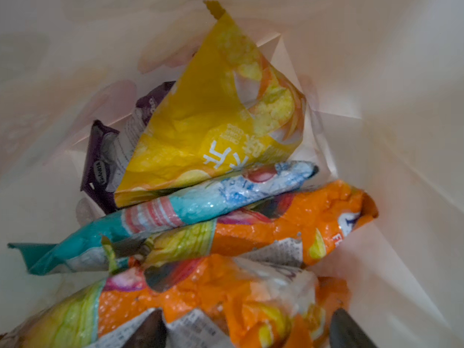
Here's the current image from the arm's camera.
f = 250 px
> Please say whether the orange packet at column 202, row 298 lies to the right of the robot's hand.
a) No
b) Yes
a)
